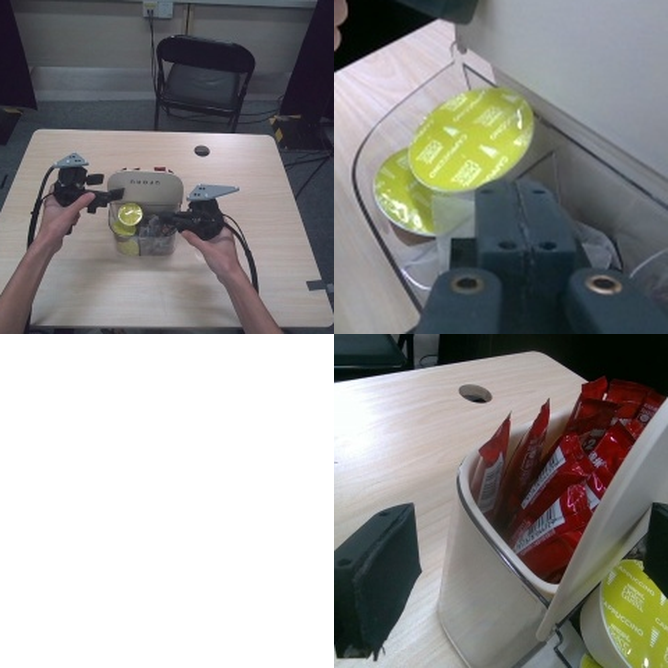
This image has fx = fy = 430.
Which object has the greater depth, pixel column 407, row 63 or the yellow-green pod at column 473, row 139?
Answer:
Pixel column 407, row 63.
In this picture, how far from the camera is pixel column 528, row 311? Answer in inches. A rough figure will do.
Answer:
3 inches.
Tell me which of pixel column 649, row 46 and pixel column 383, row 206 is more distant from the lens.
Answer:
Pixel column 383, row 206.
If you stretched a string from pixel column 407, row 63 straight to the yellow-green pod at column 473, row 139, how long would it be? Answer in inches. A rough figure will do.
Answer:
13 inches.
